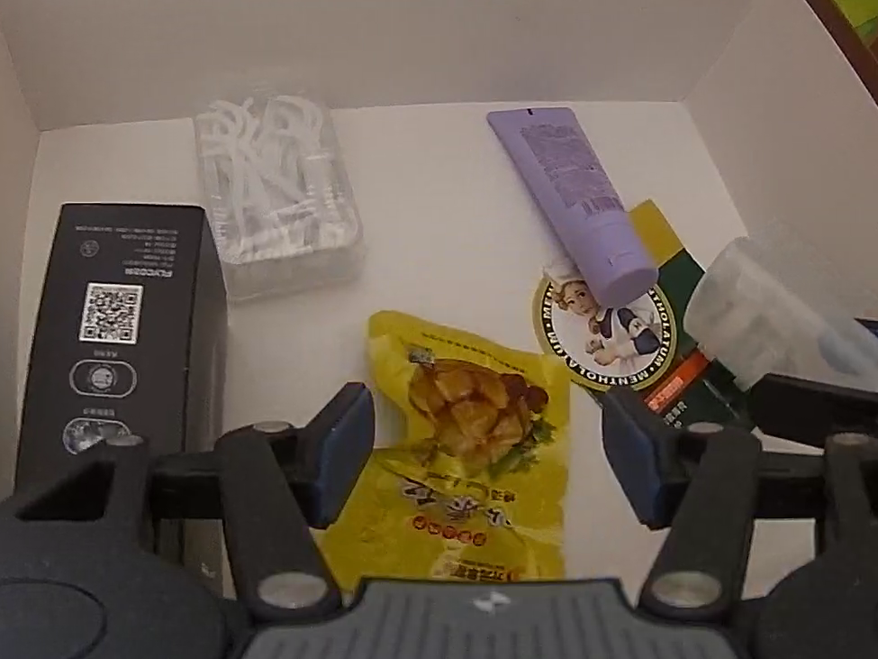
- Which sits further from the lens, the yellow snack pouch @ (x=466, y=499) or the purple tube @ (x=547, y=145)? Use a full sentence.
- Between the purple tube @ (x=547, y=145) and the yellow snack pouch @ (x=466, y=499), the greater distance from the camera belongs to the purple tube.
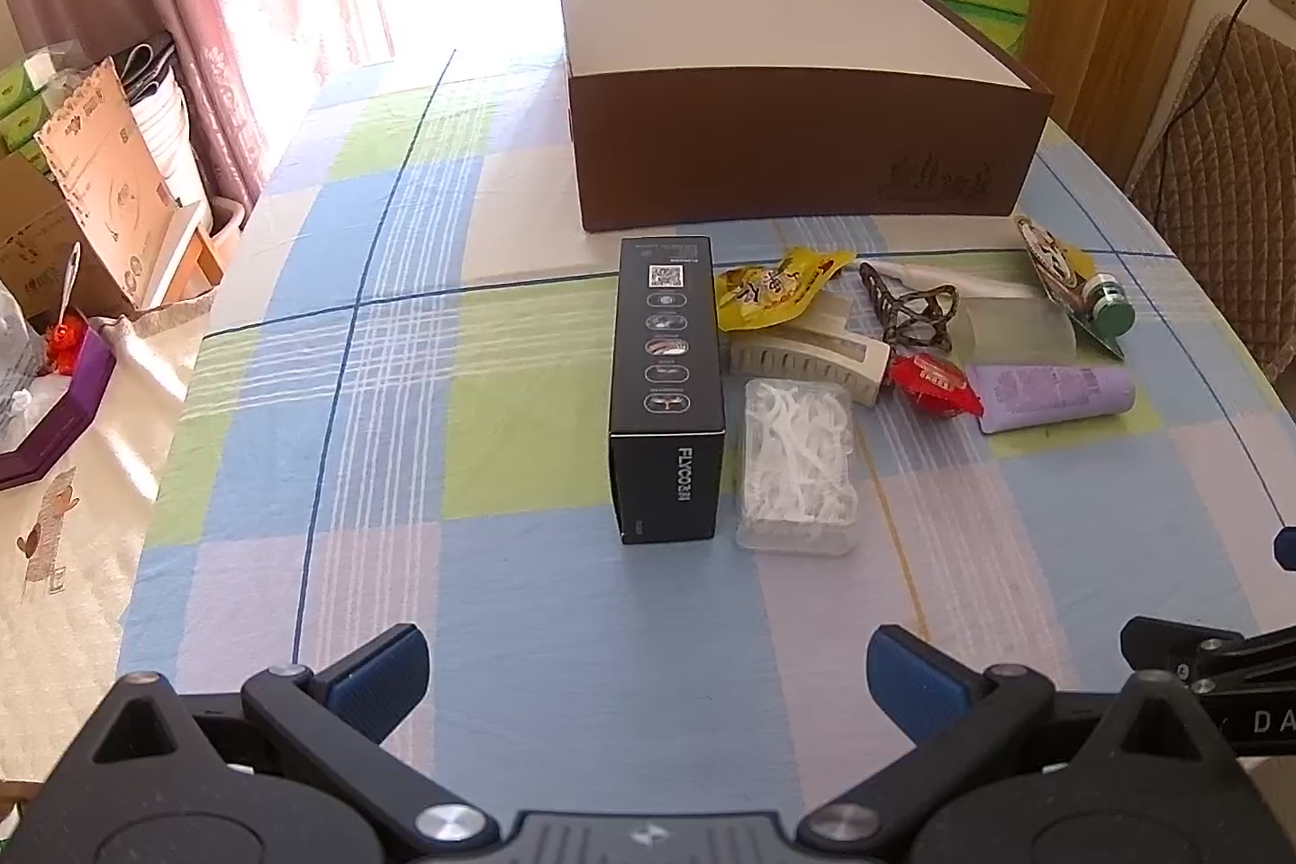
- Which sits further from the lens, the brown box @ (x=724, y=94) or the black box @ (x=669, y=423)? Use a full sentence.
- Between the black box @ (x=669, y=423) and the brown box @ (x=724, y=94), the greater distance from the camera belongs to the brown box.
